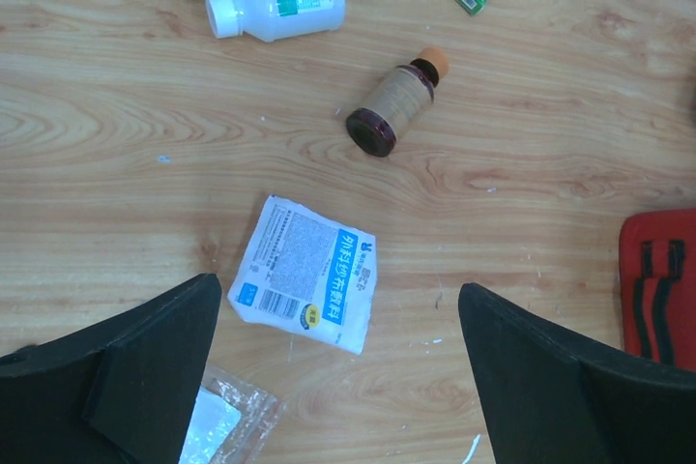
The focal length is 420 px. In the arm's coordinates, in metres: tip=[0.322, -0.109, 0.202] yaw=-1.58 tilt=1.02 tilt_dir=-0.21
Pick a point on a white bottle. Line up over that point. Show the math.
White bottle: pixel (273, 19)
Where the gripper would land: (269, 285)
Gap right in the image ≈ -0.009 m
Gap up in the image ≈ 0.193 m
Image right, in the arm's axes = (cos(yaw), sin(yaw)) = (cos(-1.58), sin(-1.58)) = (-0.009, -1.000)
Image up, in the arm's axes = (-sin(yaw), cos(yaw)) = (1.000, -0.009)
Move = gap right × image right + gap up × image up = -0.009 × (-0.009, -1.000) + 0.193 × (1.000, -0.009) = (0.193, 0.007) m
New position = tip + move = (0.322, -0.109) + (0.193, 0.007) = (0.515, -0.102) m
Length of the move = √(0.193² + 0.007²) = 0.193 m
Lined up before the move (within 0.02 m)? 0.193 ≥ 0.02, so no
